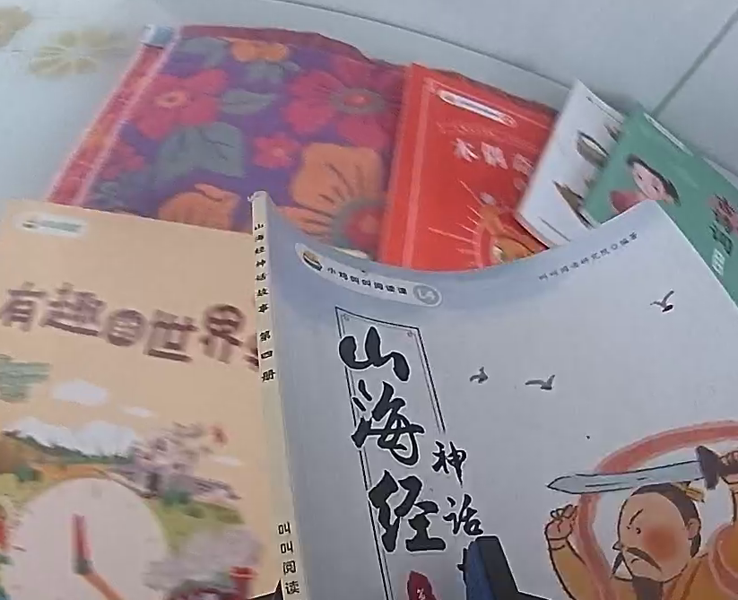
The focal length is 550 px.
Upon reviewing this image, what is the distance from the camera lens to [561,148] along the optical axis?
35.9 cm

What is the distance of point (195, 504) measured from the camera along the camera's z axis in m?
0.17

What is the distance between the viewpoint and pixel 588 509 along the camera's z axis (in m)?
0.13

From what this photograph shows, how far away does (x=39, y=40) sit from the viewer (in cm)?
34.7

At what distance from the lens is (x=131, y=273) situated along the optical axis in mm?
205

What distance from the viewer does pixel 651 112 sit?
464mm

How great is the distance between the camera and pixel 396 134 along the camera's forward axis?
0.32m

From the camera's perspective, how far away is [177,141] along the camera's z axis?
290mm

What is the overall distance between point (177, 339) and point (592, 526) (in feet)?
0.50

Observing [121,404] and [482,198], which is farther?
[482,198]

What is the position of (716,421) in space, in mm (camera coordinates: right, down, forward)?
(101, 31, 134)

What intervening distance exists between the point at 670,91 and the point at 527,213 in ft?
0.91

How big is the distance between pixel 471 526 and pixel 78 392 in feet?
0.47

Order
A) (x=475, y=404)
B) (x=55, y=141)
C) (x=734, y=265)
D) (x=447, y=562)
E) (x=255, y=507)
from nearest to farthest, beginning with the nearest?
(x=447, y=562) < (x=475, y=404) < (x=255, y=507) < (x=55, y=141) < (x=734, y=265)

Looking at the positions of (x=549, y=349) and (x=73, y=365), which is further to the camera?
(x=73, y=365)

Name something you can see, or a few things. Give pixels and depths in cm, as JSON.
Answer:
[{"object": "grey book", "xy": [577, 440], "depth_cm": 13.6}]

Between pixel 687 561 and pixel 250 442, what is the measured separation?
5.64 inches

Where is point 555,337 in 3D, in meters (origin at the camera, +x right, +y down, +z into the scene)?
(0.054, 0.010, 0.155)
